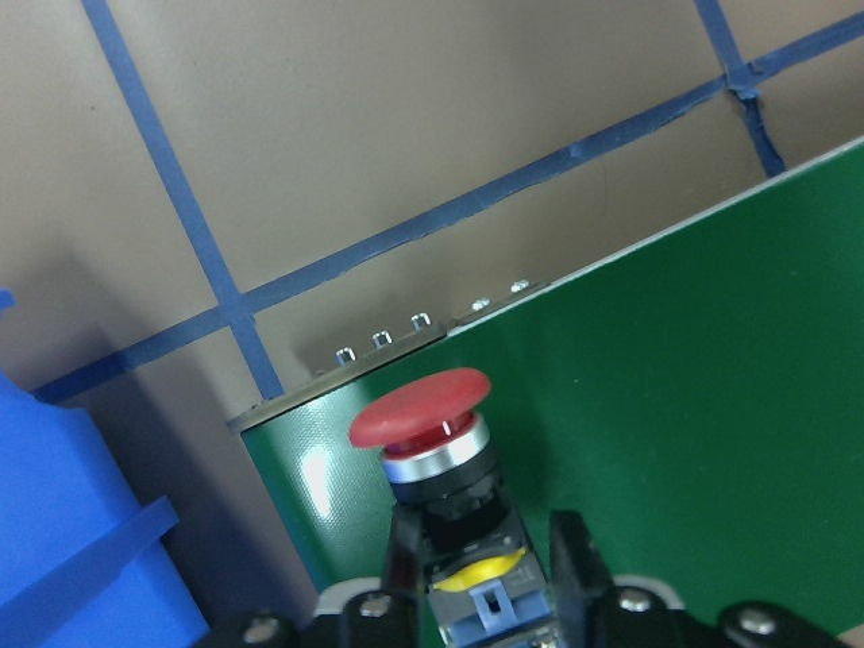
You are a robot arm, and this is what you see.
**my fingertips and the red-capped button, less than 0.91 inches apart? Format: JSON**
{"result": false}

